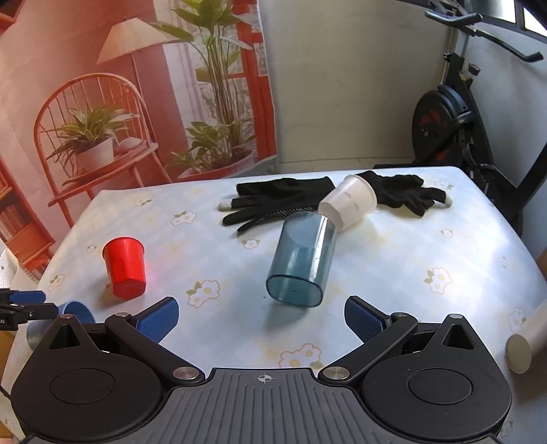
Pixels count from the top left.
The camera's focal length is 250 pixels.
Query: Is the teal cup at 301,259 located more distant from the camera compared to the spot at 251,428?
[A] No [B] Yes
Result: B
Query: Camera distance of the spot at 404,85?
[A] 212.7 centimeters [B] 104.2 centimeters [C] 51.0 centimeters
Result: B
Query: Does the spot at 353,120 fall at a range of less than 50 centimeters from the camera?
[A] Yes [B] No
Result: B
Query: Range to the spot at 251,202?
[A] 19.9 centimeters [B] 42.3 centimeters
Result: B
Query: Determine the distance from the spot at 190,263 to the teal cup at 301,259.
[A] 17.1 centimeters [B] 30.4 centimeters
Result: A
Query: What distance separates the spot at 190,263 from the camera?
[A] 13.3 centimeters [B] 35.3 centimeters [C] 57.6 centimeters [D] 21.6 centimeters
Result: B
